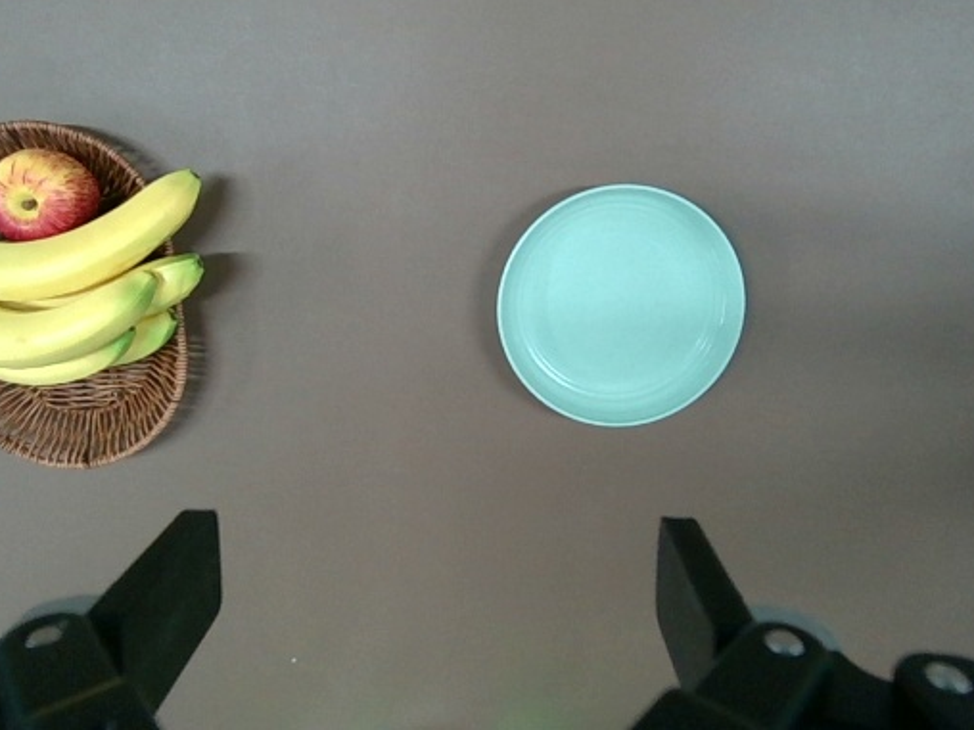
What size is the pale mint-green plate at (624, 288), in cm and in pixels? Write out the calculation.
Real span: about 19.8 cm
Edge pixels: (499, 288), (742, 322)
Span in the image = sqrt((742 - 499)^2 + (322 - 288)^2) = 245 px
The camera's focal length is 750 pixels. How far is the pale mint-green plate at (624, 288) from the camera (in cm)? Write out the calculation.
Distance from the camera = focal length * real span / span in the image = 750 * 19.8 / 245 = 60.6 cm
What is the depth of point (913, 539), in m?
0.660
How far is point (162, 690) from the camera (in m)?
0.123
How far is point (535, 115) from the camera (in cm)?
58.8
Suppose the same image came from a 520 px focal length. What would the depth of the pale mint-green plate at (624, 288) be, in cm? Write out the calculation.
Distance from the camera = focal length * real span / span in the image = 520 * 19.8 / 245 = 42.0 cm
